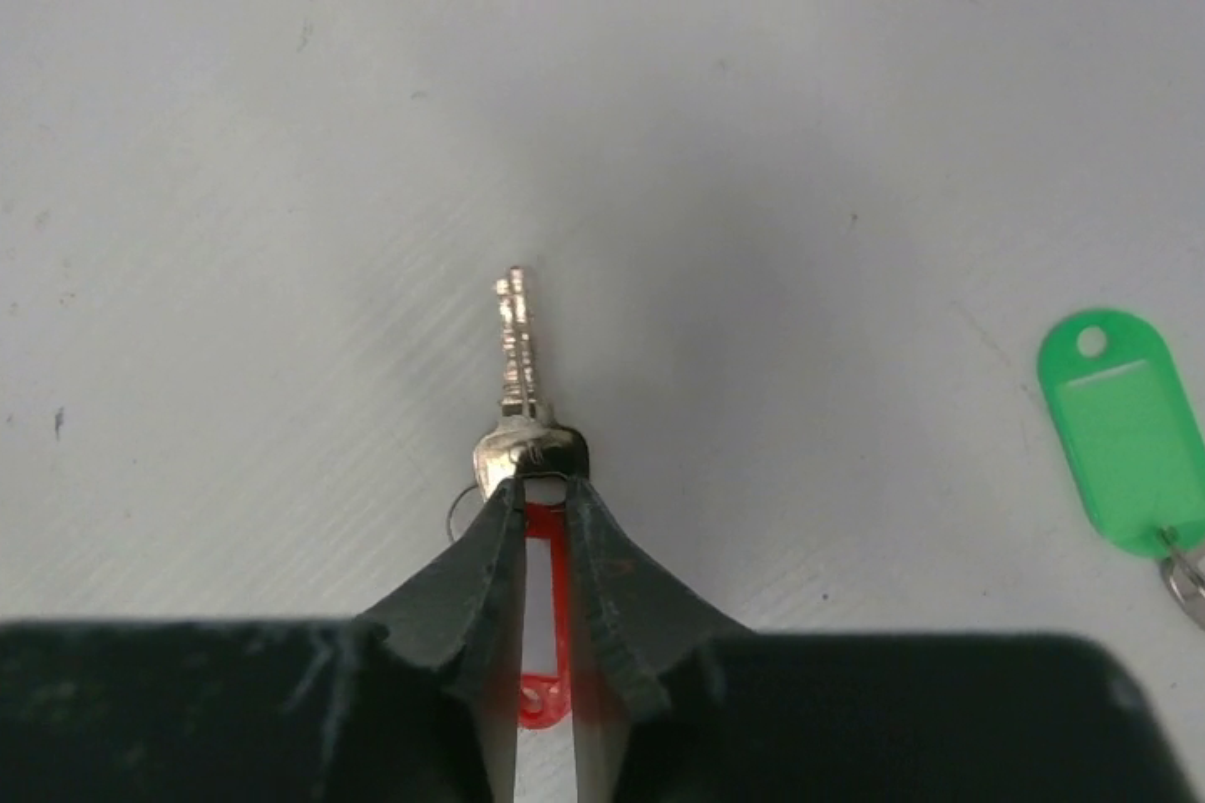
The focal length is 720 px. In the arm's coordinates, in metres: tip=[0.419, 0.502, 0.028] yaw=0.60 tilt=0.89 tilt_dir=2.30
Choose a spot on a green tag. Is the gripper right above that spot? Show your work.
Green tag: at (1138, 460)
Spot straight below the gripper: (550, 490)
Error right in the picture ≈ 0.113 m
Error up in the picture ≈ 0.008 m
Picture right, in the arm's axes = (cos(yaw), sin(yaw)) = (cos(0.60), sin(0.60)) = (0.825, 0.565)
Picture up, in the arm's axes = (-sin(yaw), cos(yaw)) = (-0.565, 0.825)
Move = error right × picture right + error up × picture up = 0.113 × (0.825, 0.565) + 0.008 × (-0.565, 0.825) = (0.089, 0.070) m
Goal = tip + move = (0.419, 0.502) + (0.089, 0.070) = (0.508, 0.572) m
Distance to move = √(0.089² + 0.070²) = 0.113 m
Lined up (within 0.02 m)? 0.113 ≥ 0.02, so no
